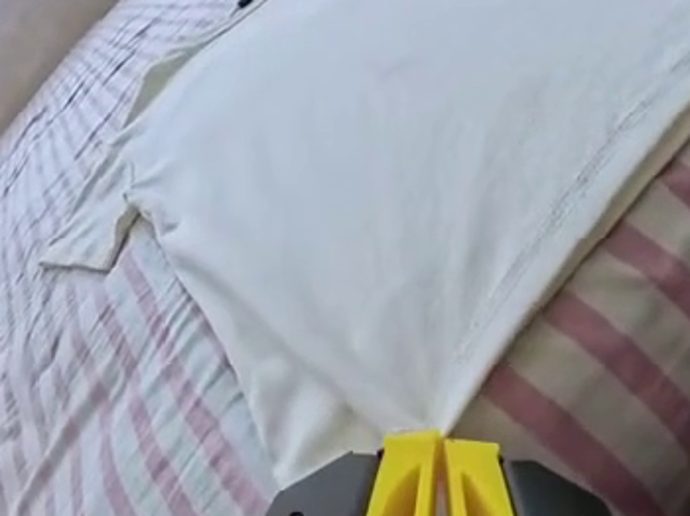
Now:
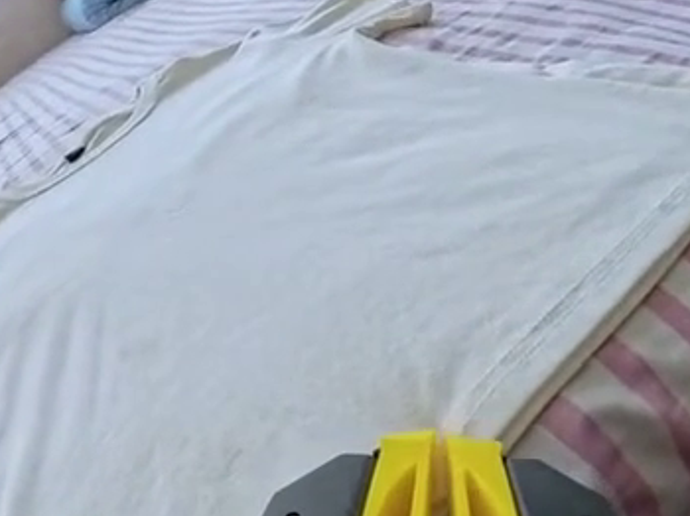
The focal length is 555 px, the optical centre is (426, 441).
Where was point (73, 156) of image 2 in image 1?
[246, 1]
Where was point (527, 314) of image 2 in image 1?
out of view
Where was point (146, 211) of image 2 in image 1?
[358, 0]
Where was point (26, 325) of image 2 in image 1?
[258, 101]
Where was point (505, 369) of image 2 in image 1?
out of view
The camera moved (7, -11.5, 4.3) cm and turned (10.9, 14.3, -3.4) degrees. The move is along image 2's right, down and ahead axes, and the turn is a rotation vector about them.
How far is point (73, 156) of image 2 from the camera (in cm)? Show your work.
Match in image 1: (246, 1)
Lens distortion: too large to triangulate
Depth by eye ≈ 47.2 cm
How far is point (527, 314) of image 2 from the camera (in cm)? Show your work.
Match in image 1: out of view, so can't triangulate
Depth by eye ≈ 20.3 cm
